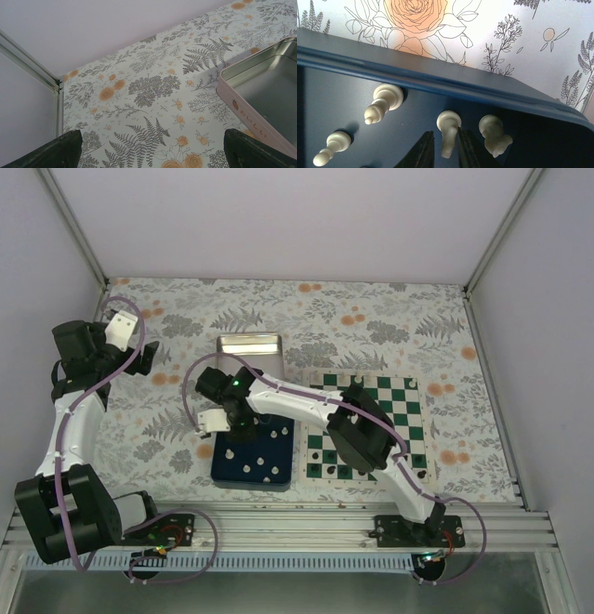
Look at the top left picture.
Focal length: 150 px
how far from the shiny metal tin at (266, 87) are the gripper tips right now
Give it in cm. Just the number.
32.1
